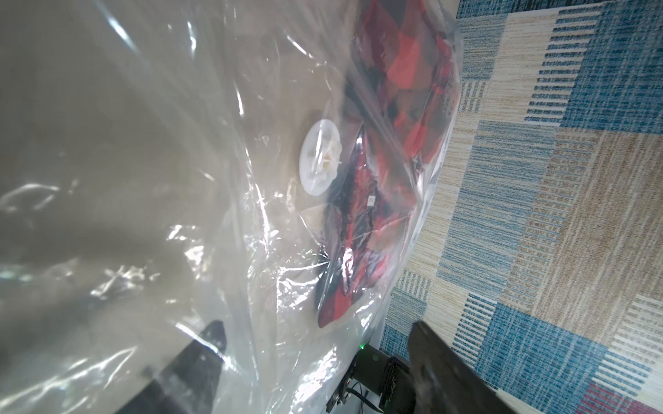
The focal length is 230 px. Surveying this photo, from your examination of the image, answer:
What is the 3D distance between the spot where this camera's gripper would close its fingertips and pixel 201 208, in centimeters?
7.7

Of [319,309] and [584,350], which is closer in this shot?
[319,309]

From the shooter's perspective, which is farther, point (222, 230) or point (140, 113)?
point (222, 230)

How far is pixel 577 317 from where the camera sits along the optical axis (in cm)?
49.2

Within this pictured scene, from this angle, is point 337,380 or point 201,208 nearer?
point 201,208

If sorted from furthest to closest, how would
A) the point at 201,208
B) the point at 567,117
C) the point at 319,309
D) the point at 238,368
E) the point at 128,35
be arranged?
1. the point at 567,117
2. the point at 319,309
3. the point at 238,368
4. the point at 201,208
5. the point at 128,35

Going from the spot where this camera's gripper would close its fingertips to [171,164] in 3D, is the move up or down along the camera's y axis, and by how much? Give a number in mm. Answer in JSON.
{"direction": "up", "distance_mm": 65}

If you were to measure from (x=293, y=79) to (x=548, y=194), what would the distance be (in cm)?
62.0

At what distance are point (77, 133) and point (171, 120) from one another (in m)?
0.028

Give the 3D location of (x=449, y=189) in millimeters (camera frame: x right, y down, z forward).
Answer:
(326, -31, 597)

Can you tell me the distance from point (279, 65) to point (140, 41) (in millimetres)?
65

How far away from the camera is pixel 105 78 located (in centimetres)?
7.2

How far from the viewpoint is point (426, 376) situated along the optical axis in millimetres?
87

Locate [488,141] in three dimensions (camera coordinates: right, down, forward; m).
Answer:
(0.391, -0.133, 0.548)

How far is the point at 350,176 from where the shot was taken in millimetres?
214

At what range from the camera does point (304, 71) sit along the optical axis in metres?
0.142

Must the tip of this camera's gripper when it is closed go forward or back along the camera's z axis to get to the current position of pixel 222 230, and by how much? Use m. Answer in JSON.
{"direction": "forward", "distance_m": 0.029}

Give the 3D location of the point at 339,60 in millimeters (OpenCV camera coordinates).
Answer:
(12, -96, 168)

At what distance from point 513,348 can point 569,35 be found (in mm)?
651

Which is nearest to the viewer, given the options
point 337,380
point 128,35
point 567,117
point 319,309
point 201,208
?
point 128,35

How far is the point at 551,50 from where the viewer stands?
1.566 ft

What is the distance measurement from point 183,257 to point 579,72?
72.4 cm

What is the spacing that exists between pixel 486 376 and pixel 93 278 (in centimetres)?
82.9

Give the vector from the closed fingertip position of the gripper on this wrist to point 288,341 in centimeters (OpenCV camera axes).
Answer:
(-3.2, 7.0, 11.8)

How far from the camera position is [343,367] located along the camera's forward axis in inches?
13.78

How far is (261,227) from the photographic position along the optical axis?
14.7cm

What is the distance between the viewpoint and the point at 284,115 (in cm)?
13.8
